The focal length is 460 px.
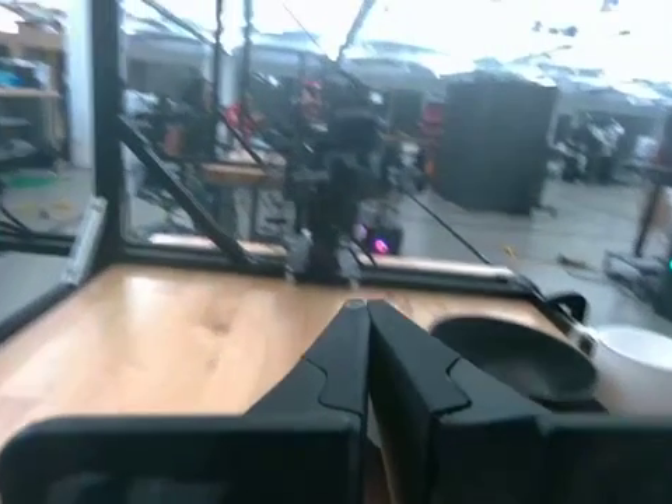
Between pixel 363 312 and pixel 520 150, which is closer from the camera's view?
pixel 363 312

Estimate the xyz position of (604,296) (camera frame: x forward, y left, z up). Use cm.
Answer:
(347.3, -204.6, -33.8)

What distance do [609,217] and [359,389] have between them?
584.5 cm

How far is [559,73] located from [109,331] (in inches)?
206.15

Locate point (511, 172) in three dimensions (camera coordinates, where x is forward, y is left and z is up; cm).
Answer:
(509.0, -196.3, 88.3)

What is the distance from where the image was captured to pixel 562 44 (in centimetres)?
459.2

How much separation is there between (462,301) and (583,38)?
4.946 metres

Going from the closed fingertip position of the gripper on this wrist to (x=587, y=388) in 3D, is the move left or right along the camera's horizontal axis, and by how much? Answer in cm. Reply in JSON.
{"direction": "right", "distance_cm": 20.6}

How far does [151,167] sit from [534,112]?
496.7 centimetres

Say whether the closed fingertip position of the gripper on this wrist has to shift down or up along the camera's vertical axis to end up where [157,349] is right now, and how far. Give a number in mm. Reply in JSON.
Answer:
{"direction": "down", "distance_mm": 92}

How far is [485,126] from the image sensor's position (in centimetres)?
494.0

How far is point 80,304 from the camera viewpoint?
23.43 inches

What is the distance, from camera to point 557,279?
370.5 cm

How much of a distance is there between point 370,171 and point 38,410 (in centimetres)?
44.4

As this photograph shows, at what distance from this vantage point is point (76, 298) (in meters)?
0.608

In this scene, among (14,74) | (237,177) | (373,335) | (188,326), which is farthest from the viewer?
(14,74)

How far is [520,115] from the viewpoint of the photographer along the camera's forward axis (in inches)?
192.03

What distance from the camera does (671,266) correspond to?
330.5cm

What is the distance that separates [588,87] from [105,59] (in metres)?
5.147

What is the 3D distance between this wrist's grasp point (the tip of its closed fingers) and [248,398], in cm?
36.9

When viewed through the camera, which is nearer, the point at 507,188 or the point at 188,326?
the point at 188,326

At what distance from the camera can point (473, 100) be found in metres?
4.878

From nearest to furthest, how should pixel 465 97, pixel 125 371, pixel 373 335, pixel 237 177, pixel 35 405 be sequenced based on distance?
pixel 373 335 < pixel 35 405 < pixel 125 371 < pixel 237 177 < pixel 465 97

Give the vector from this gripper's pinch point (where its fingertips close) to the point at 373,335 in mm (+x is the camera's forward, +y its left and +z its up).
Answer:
(-20, 1, 2)

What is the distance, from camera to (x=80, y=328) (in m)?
0.533

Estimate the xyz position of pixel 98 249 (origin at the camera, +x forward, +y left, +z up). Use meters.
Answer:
(0.733, 0.390, 0.003)

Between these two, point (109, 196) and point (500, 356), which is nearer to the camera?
point (500, 356)
